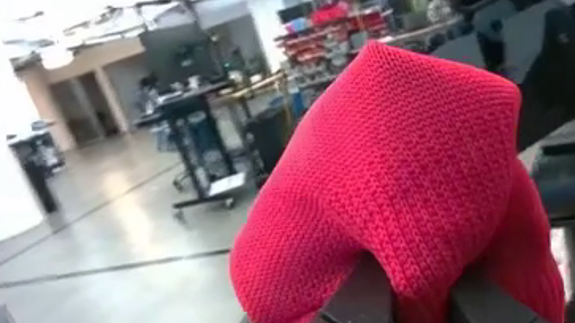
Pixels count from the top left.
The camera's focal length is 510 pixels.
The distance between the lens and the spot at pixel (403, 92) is 0.09 meters.
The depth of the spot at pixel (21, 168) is 6.03 meters.
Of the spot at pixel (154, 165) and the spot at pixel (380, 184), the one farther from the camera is the spot at pixel (154, 165).
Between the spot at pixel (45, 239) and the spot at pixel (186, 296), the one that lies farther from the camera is the spot at pixel (45, 239).
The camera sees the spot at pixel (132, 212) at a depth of 5.20 meters.
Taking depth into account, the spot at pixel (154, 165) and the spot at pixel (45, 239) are 1.54 meters apart.
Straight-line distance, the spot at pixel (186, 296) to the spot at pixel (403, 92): 3.05 meters.
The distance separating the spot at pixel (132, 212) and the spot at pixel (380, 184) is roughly 5.35 meters.
